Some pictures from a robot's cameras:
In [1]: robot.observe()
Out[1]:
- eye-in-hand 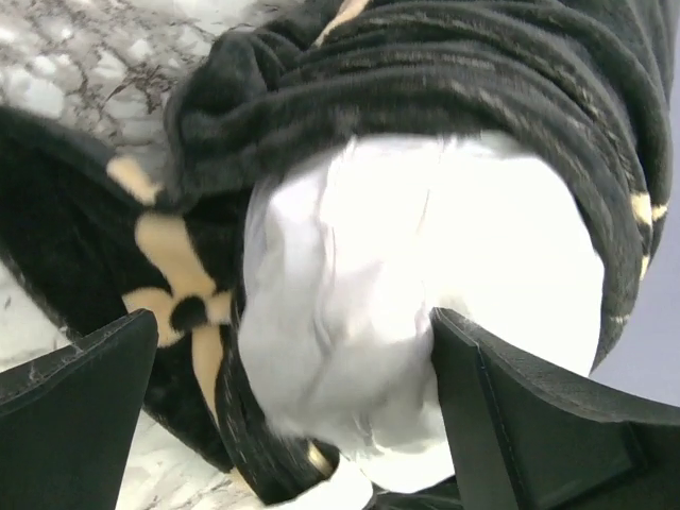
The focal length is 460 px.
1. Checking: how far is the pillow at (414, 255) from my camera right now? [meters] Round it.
0.15 m
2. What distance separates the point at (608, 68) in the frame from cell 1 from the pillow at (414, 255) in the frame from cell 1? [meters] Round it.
0.13 m
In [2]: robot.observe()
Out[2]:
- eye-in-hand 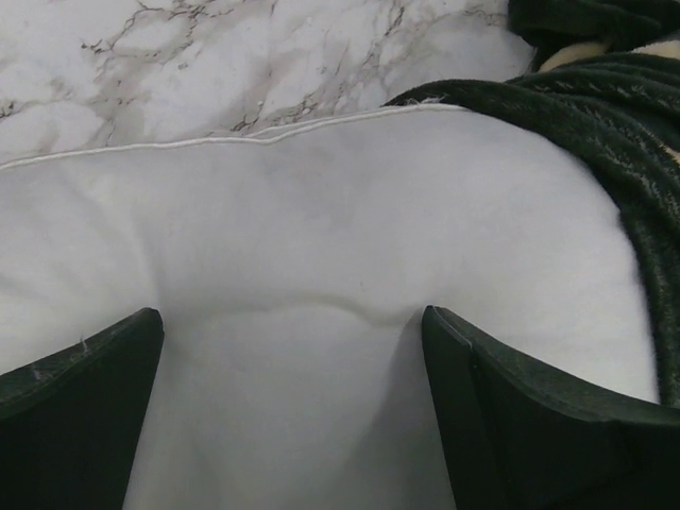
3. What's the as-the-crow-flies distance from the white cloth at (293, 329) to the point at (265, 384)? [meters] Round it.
0.02 m
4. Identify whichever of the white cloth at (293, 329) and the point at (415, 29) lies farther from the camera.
the point at (415, 29)
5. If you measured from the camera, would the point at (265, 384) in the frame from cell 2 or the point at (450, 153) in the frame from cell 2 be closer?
the point at (265, 384) in the frame from cell 2
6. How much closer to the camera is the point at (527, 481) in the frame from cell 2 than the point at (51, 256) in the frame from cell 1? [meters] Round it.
0.18 m
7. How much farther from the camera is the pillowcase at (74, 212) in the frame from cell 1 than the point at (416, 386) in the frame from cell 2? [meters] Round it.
0.10 m
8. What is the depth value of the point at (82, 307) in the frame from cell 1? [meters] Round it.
0.27 m
